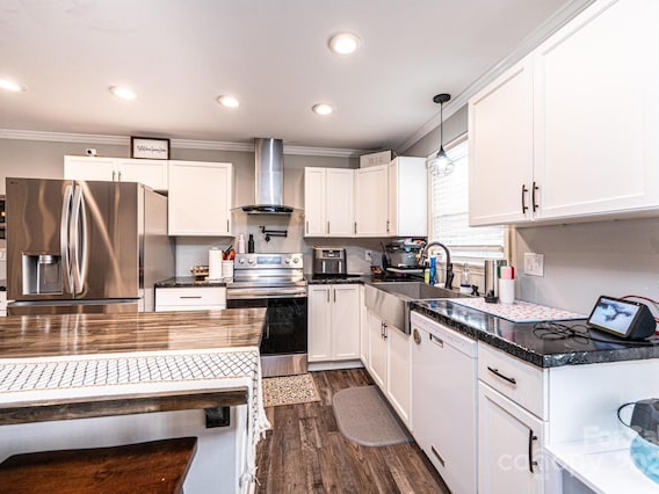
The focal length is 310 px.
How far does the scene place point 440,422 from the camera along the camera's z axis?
4.95 ft

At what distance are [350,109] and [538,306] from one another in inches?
79.3

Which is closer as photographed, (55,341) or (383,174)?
(55,341)

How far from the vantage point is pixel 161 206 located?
3004 mm

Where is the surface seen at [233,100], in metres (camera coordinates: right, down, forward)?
(-0.76, -1.17, 2.43)

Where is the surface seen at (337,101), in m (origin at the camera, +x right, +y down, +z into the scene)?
(0.06, -1.17, 2.45)

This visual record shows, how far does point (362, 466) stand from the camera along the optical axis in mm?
1746

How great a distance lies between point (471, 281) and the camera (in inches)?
90.8

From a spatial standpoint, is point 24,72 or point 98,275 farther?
point 98,275

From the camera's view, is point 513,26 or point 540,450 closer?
point 540,450

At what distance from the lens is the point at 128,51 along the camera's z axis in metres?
1.82

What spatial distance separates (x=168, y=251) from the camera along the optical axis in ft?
10.6

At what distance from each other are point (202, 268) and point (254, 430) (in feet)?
8.21

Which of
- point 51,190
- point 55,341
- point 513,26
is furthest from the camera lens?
point 51,190

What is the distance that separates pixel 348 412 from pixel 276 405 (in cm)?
57

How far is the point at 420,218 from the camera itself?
299 centimetres

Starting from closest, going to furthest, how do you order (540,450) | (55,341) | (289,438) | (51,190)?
(540,450)
(55,341)
(289,438)
(51,190)

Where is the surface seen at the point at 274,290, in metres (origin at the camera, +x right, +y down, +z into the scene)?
(-0.51, 0.41, 2.87)

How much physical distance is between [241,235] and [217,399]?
8.97 feet

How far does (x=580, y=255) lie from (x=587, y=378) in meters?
0.73

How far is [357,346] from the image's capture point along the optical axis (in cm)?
303

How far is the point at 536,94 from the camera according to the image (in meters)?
1.31

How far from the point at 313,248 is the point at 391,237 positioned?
2.95 feet
